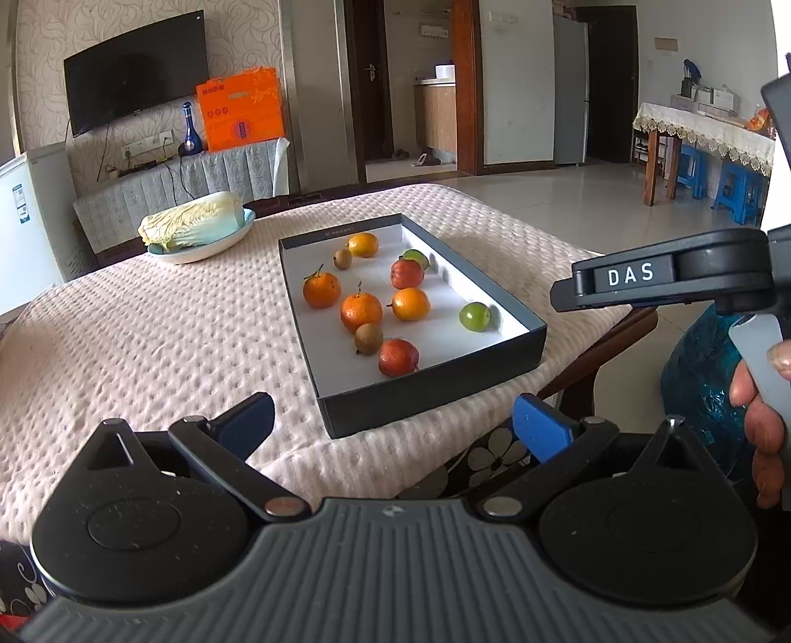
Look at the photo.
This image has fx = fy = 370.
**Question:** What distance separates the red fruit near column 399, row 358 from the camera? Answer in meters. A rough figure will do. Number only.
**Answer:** 0.27

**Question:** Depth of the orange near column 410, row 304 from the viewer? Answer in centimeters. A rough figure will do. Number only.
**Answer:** 33

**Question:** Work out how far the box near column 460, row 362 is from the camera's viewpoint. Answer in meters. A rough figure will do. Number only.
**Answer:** 0.24

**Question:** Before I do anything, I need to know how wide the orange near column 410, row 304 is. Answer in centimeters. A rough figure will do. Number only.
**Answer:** 3

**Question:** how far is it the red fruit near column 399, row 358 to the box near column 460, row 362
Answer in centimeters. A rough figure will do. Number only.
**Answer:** 5

